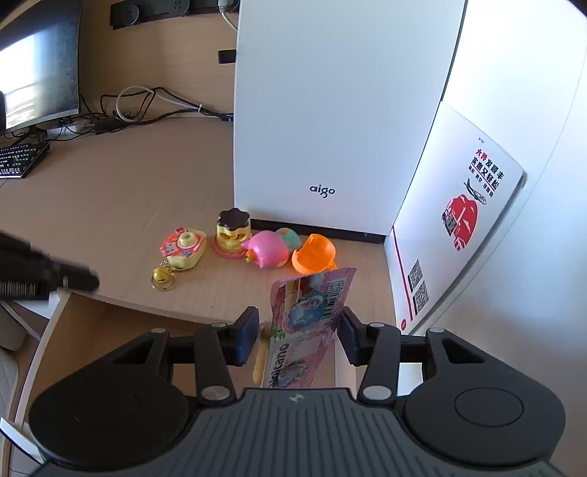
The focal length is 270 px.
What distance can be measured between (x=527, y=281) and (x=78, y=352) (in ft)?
1.664

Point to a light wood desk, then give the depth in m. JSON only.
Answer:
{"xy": [120, 205], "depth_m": 0.384}

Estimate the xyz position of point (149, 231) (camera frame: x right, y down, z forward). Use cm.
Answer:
(-20.4, -2.6, 35.0)

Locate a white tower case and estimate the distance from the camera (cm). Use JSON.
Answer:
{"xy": [329, 109], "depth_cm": 27.3}

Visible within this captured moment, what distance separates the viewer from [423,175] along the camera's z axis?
0.921ft

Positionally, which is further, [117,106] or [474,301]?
[117,106]

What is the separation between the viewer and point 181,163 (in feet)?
1.601

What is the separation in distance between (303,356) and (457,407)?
0.294 feet

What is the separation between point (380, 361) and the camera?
7.0cm

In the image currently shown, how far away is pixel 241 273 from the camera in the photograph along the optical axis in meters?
0.337

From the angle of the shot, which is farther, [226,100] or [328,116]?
[226,100]

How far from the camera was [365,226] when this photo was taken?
375 millimetres

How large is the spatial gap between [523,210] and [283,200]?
27.9 cm

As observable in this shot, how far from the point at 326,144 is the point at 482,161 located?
0.582 feet

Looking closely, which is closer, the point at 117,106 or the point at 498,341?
the point at 498,341

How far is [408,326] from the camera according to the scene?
274 mm

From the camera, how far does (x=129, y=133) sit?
1.964ft

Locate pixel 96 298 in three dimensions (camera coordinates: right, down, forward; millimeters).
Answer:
(-256, 64, 285)

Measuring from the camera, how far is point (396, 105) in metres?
0.255

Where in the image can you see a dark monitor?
(37,72)
